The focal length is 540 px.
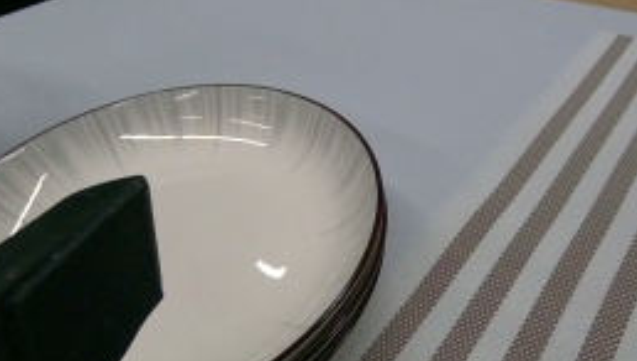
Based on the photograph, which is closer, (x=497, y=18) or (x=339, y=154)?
(x=339, y=154)

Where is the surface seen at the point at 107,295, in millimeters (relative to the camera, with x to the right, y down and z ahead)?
(-29, 16, 77)

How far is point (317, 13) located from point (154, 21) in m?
0.141

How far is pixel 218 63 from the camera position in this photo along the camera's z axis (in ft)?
1.331

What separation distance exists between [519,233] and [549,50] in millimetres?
185

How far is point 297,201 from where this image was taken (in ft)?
0.828

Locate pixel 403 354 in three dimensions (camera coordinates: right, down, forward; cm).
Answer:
(3.3, 6.6, 20.4)

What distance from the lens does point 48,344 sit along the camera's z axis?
0.213 feet

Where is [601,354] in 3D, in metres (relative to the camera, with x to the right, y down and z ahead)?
(0.105, 0.065, 0.190)

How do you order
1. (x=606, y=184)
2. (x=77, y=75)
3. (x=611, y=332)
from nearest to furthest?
1. (x=611, y=332)
2. (x=606, y=184)
3. (x=77, y=75)

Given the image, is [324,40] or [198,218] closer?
[198,218]

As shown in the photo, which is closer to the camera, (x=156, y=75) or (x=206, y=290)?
(x=206, y=290)

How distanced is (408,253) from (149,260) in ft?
0.558

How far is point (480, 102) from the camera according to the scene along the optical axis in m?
0.327

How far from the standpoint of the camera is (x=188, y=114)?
0.282 meters

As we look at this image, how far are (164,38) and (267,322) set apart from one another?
30.8 cm

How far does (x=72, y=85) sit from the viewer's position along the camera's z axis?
0.400m

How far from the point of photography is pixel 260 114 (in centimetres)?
27.3

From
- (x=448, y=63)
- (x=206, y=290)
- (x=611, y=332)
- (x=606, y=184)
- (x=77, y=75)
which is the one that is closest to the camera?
(x=611, y=332)

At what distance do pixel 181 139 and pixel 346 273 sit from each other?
0.417 ft

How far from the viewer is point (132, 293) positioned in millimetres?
83

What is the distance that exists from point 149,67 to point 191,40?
0.156 ft

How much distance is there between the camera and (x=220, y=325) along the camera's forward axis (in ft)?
0.708
